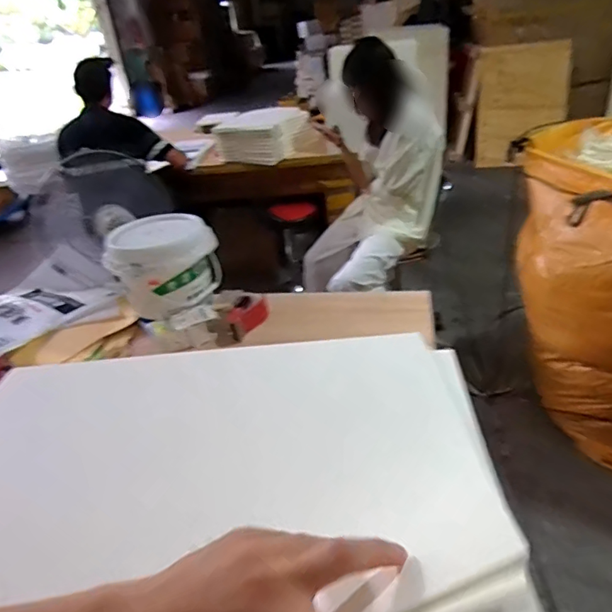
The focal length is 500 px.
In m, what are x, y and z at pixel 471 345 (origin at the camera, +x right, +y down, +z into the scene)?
(0.709, 0.169, 2.138)

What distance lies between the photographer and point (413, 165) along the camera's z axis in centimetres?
186.0

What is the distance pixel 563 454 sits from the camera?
182.7cm

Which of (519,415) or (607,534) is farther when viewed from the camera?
(519,415)

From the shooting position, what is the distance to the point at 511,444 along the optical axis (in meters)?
1.953

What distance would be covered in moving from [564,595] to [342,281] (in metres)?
1.200

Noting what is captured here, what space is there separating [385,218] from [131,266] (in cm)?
112.0

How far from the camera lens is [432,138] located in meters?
1.806

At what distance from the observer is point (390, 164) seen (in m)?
1.902

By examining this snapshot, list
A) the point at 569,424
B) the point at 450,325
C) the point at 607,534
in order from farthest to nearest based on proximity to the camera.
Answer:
1. the point at 450,325
2. the point at 569,424
3. the point at 607,534

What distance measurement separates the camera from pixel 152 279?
4.042 feet

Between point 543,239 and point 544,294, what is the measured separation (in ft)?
0.617

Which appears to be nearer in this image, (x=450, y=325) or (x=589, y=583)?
(x=589, y=583)

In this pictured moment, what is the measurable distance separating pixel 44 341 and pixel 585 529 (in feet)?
5.771

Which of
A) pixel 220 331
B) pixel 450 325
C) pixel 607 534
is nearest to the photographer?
pixel 220 331

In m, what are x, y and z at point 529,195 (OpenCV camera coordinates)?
(0.763, -0.378, 1.704)

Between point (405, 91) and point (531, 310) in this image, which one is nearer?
point (531, 310)

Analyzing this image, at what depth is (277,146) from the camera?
103.00 inches

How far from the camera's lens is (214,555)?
30.0 centimetres

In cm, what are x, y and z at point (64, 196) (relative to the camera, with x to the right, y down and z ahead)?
(-116.3, -52.6, 240.0)

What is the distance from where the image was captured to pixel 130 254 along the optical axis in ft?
4.010

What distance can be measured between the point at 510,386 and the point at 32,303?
176.1 centimetres

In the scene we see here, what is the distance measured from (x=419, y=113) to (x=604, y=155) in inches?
26.64
